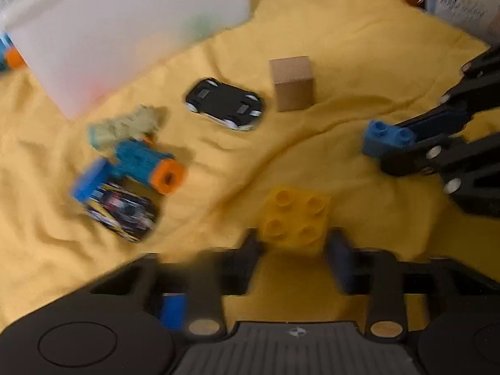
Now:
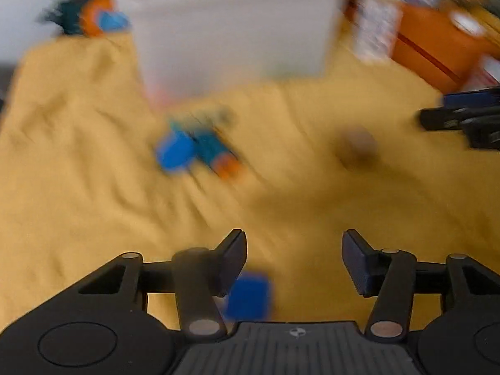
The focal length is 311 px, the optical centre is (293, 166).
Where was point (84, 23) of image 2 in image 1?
[8, 58]
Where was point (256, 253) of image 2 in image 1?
hidden
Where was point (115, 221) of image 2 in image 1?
[42, 260]
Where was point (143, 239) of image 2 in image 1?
[69, 273]
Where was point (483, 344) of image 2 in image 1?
on the gripper
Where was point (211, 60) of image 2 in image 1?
[112, 42]
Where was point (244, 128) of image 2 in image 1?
[163, 103]
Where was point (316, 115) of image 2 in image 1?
[248, 61]
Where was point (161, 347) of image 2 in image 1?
on the gripper
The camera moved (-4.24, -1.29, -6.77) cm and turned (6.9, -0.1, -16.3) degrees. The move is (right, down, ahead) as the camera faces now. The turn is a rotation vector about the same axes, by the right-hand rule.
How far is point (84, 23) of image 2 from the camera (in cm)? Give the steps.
In image 1: (8, 58)
Lens distortion: too large to triangulate
Estimated depth ≈ 44.1 cm
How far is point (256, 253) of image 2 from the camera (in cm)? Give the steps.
In image 1: hidden, so can't triangulate
Estimated depth ≈ 21.7 cm
